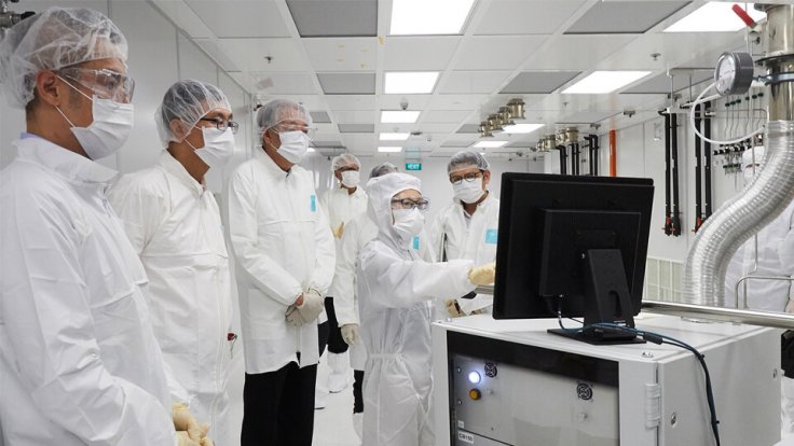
Width-wise, the white face mask @ column 104, row 126 comes in at 0.2 metres.
Seen from the camera, the eyeglasses @ column 103, row 82 lies at a depth of 1.6 metres.
At its longest, the monitor stand @ column 604, row 301 measures roughly 0.2 metres.
